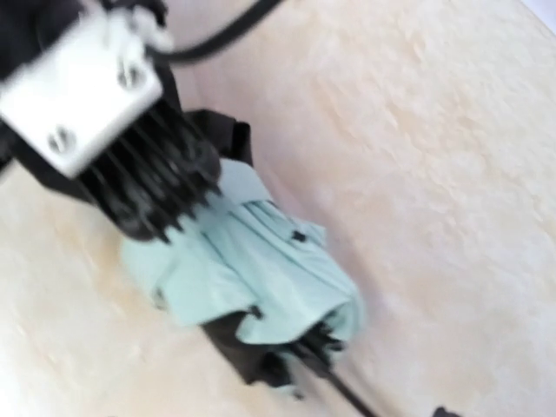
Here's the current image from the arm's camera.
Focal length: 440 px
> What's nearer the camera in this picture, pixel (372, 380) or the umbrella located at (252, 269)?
In this photo, of pixel (372, 380) and the umbrella located at (252, 269), the one closer to the camera is the umbrella located at (252, 269).
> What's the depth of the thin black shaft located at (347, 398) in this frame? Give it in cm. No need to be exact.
In this image, the depth of the thin black shaft located at (347, 398) is roughly 22 centimeters.
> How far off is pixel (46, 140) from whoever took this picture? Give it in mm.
The z-distance from the camera to pixel (46, 140) is 117 millimeters.
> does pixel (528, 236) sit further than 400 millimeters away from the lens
No
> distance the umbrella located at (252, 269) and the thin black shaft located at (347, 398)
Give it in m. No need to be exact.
Straight-line distance, the umbrella located at (252, 269) to the thin black shaft located at (347, 398): 0.10 meters.
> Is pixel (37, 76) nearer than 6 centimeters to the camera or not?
No
